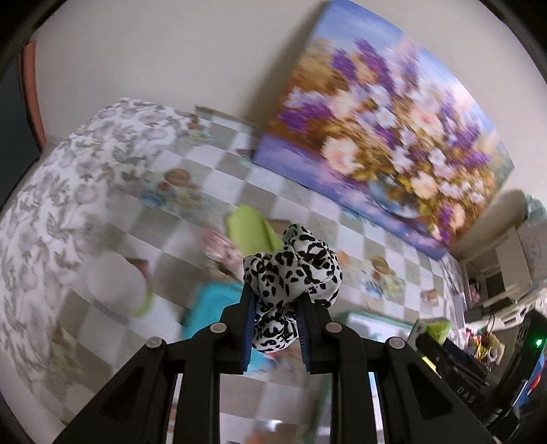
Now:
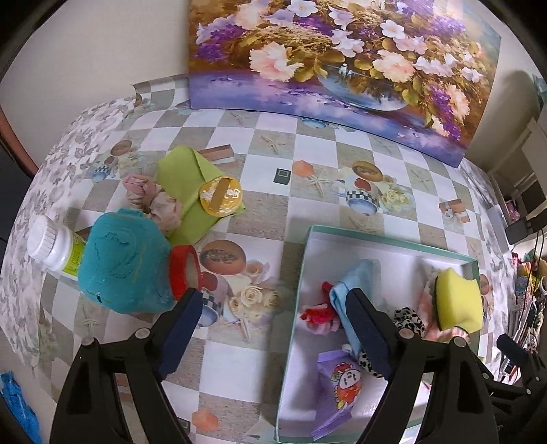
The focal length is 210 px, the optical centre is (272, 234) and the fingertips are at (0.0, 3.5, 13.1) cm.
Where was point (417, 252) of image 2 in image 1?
[401, 328]
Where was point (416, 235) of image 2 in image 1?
[401, 316]
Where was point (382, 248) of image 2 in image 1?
[383, 324]
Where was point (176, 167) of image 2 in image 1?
[246, 229]
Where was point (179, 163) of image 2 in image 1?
[249, 226]
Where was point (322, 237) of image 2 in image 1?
[355, 316]
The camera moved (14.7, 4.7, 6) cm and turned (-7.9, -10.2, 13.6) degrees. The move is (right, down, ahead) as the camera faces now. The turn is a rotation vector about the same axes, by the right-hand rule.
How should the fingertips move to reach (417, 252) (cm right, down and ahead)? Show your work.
Match in image 1: (401, 328)
Lens distortion: too large to triangulate
Depth by eye ~ 22.8 cm
Right of the camera ~ 19.2 cm
Down from the camera ~ 2.3 cm
Offset = (right, down, depth) - fingertips = (19.2, 2.3, 22.8) - (0.0, 3.5, 13.1) = (19.2, -1.2, 9.7) cm
Would the fingertips close on that exact spot? no
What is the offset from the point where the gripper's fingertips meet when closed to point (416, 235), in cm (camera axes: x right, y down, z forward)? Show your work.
Match in image 1: (401, 316)
Lens distortion: too large to triangulate
Depth by eye ~ 25.1 cm
Right of the camera ~ 20.7 cm
Down from the camera ~ 0.2 cm
Offset = (right, down, depth) - fingertips = (20.7, 0.2, 25.1) - (0.0, 3.5, 13.1) = (20.7, -3.3, 12.0) cm
Would the fingertips close on that exact spot? no
